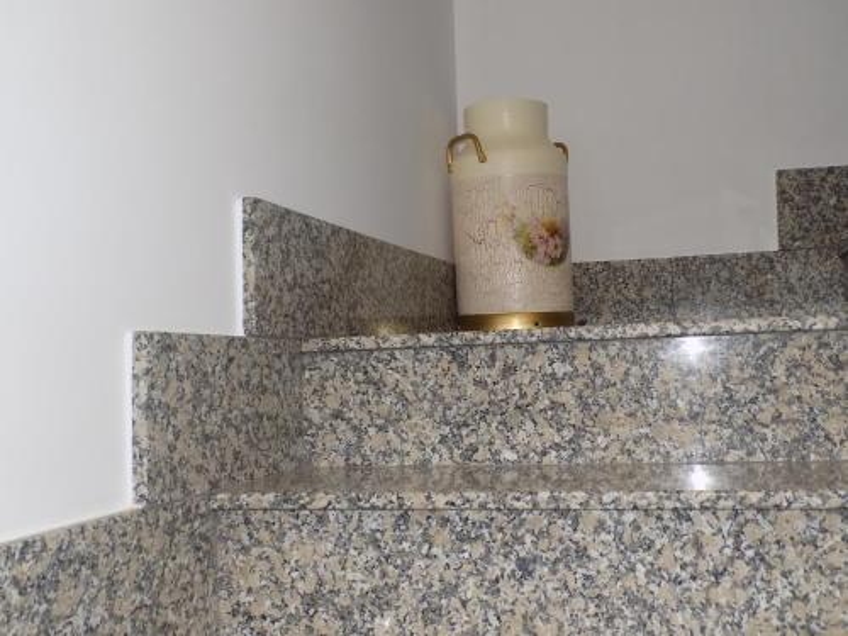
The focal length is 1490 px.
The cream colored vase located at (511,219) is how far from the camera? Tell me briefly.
Depth: 2.06 meters.
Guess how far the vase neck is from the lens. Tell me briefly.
Depth: 2.12 meters.
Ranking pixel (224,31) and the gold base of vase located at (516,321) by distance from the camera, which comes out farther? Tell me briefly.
The gold base of vase located at (516,321), by depth.
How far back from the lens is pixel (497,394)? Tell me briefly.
It's 1.70 meters away.
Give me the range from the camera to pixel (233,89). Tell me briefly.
That's 1.63 meters.
